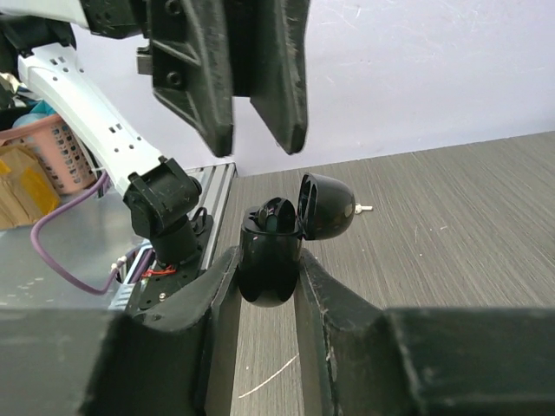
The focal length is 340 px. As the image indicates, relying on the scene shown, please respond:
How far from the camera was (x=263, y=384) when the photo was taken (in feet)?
1.09

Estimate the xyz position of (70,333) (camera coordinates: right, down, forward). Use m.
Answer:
(-0.019, 0.012, 0.032)

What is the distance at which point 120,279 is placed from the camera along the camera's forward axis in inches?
19.86

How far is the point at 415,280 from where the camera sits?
0.40 m

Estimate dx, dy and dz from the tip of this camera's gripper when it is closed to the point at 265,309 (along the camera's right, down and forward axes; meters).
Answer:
(-0.006, 0.100, 0.259)

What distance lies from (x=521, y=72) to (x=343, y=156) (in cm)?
35.8

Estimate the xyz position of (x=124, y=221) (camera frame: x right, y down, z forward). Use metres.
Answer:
(-0.282, 0.018, 0.645)

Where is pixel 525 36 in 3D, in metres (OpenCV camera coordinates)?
(0.448, -0.310, 0.597)

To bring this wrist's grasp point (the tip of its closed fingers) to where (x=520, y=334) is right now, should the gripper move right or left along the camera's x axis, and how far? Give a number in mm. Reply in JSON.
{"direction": "right", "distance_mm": 26}

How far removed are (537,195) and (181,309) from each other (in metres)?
0.58

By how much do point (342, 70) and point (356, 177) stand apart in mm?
203

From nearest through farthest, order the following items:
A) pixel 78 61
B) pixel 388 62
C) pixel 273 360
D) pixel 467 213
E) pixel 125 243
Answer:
1. pixel 273 360
2. pixel 78 61
3. pixel 467 213
4. pixel 125 243
5. pixel 388 62

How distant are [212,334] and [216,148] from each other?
0.06 m

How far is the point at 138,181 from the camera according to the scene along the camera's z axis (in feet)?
1.32

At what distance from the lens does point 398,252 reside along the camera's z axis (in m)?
0.45

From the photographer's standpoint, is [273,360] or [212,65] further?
[273,360]

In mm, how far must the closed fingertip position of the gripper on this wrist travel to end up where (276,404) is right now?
231

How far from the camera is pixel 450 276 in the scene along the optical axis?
0.40m

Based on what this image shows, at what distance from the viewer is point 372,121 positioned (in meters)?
0.69

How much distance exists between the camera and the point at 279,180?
0.67 meters

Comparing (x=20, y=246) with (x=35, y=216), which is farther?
(x=35, y=216)

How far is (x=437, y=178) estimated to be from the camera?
57.1cm

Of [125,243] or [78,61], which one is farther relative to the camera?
[125,243]

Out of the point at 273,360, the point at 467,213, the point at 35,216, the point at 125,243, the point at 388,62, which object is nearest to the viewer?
the point at 273,360

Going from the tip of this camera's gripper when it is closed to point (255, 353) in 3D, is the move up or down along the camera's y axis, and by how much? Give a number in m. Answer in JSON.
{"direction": "down", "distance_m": 0.133}

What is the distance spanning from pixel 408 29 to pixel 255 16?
0.55 metres
